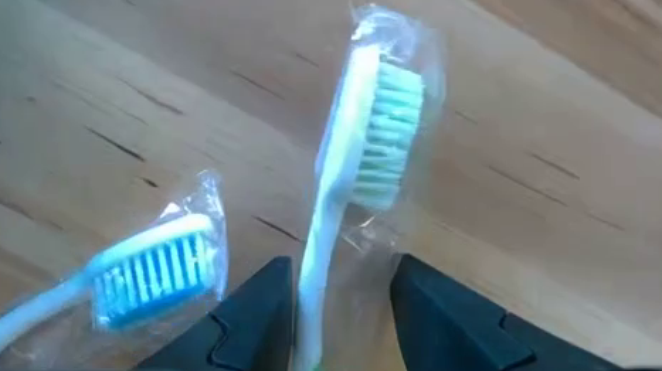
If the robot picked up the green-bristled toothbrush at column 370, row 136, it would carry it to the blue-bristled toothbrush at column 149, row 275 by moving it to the left in the frame.
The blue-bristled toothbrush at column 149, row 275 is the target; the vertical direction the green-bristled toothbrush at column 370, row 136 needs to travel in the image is down.
